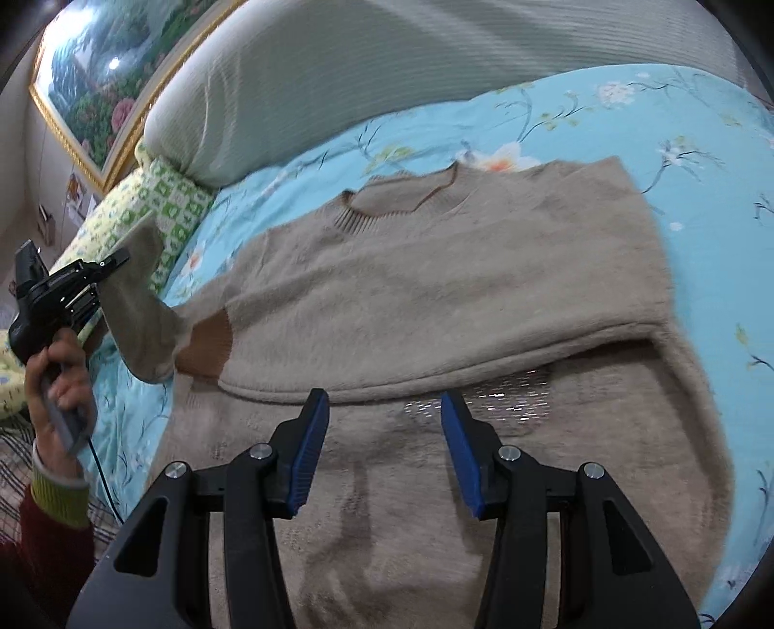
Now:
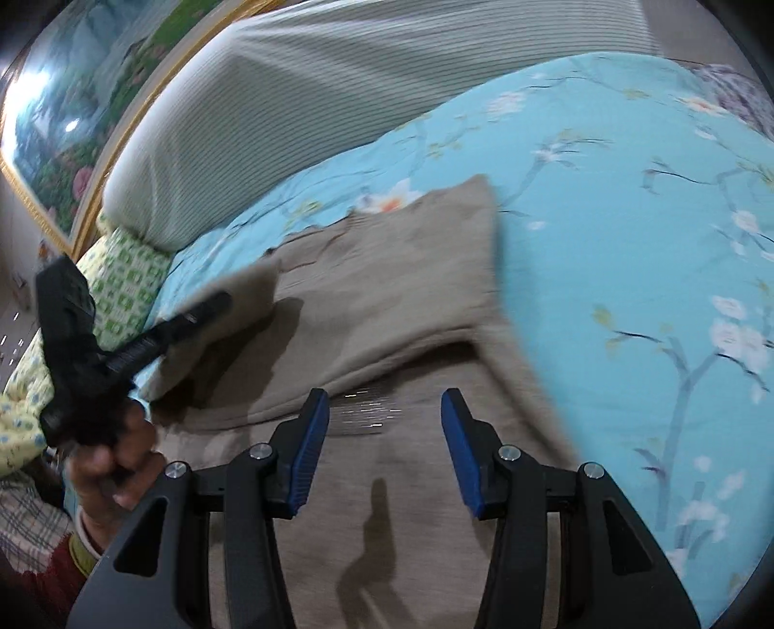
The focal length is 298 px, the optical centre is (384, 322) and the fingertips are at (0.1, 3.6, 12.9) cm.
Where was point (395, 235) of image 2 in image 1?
[513, 199]
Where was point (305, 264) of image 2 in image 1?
[400, 212]
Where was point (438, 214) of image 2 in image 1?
[573, 187]
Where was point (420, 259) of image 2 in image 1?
[557, 231]
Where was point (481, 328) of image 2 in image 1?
[667, 328]
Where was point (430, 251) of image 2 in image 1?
[571, 225]
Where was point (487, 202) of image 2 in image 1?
[630, 187]
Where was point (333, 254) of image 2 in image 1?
[437, 205]
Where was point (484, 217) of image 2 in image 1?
[638, 203]
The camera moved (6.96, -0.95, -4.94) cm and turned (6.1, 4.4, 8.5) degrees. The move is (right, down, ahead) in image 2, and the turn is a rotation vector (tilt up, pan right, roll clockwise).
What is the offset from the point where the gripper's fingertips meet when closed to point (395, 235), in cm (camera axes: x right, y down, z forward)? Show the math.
In image 1: (513, 199)
Lens distortion: too large to triangulate
Estimated depth ≈ 26.1 cm
Right of the camera ≈ 1.0 cm
Down from the camera ≈ -7.8 cm
Offset = (right, down, depth) − fingertips = (1.0, -7.8, 26.1) − (0.1, 3.6, 12.9) = (0.9, -11.4, 13.2) cm
Would closing now pinch that exact spot? no
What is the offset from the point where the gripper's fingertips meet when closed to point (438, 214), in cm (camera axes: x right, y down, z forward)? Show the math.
In image 1: (573, 187)
Lens distortion: too large to triangulate
Estimated depth ≈ 24.6 cm
Right of the camera ≈ 4.7 cm
Down from the camera ≈ -9.5 cm
Offset = (right, down, depth) − fingertips = (4.7, -9.5, 24.6) − (0.1, 3.6, 12.9) = (4.6, -13.1, 11.7) cm
Would closing now pinch that exact spot? no
